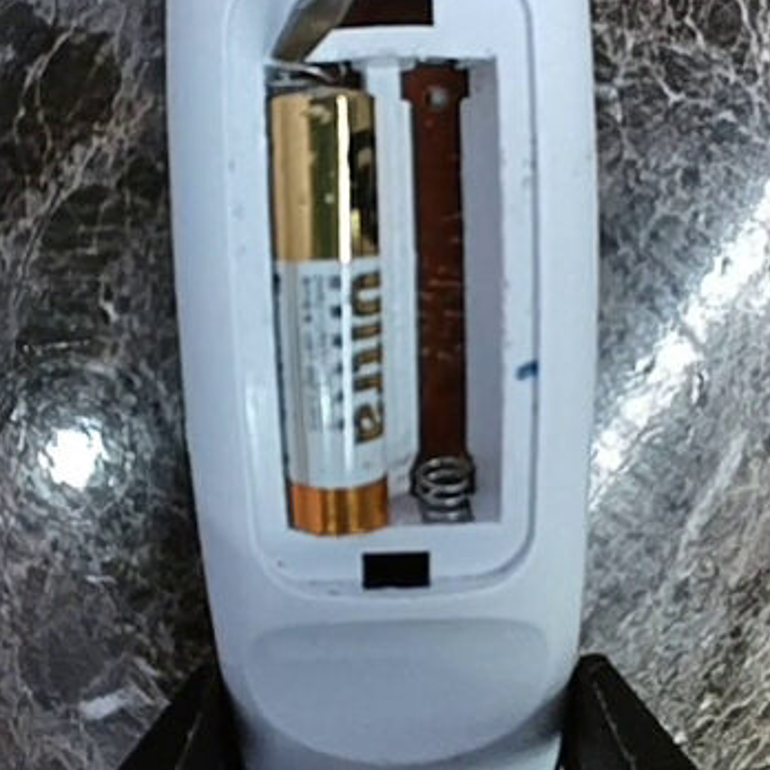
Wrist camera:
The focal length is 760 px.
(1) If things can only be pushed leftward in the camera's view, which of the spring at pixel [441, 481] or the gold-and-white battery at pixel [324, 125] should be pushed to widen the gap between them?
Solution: The gold-and-white battery.
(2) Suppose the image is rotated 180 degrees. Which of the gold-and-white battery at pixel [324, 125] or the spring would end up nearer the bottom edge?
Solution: The gold-and-white battery.
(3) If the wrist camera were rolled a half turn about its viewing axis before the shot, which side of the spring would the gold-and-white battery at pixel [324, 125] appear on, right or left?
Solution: Right.
